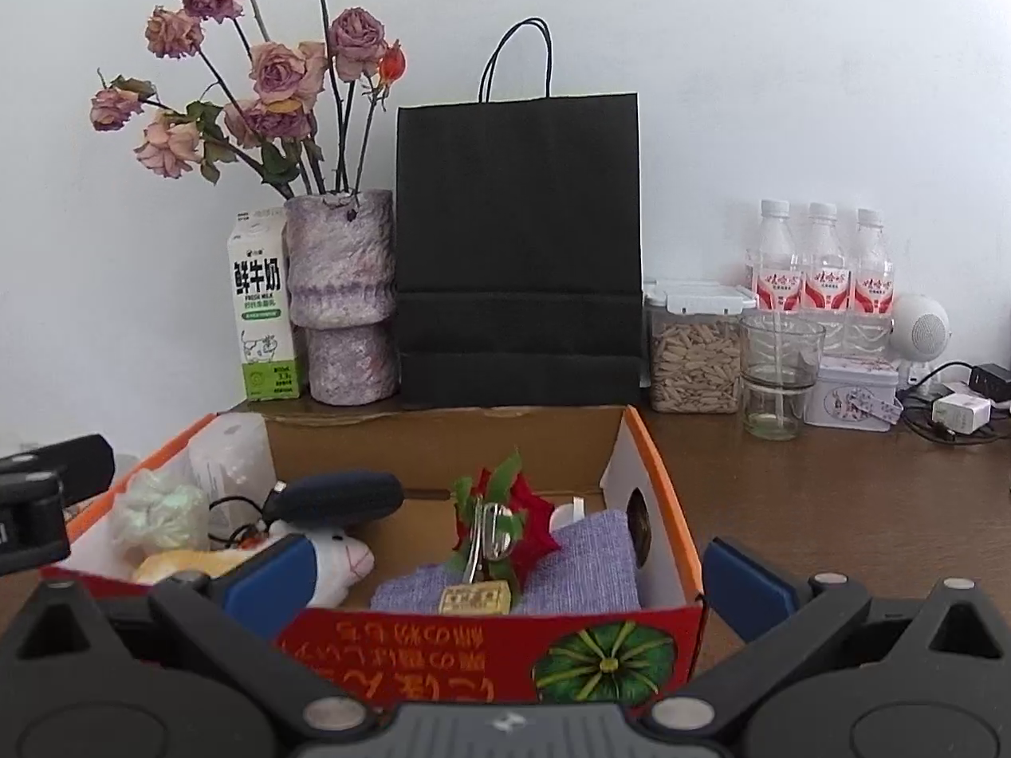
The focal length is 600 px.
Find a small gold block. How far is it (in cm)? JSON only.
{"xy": [475, 598], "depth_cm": 25.9}
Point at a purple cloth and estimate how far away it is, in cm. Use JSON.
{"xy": [559, 562], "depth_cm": 28.5}
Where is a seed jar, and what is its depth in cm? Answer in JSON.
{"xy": [694, 351], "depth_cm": 58.8}
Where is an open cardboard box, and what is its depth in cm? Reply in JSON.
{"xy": [652, 465], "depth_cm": 33.6}
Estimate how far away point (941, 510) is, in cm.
38.0
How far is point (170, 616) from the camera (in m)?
0.071
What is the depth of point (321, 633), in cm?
22.0
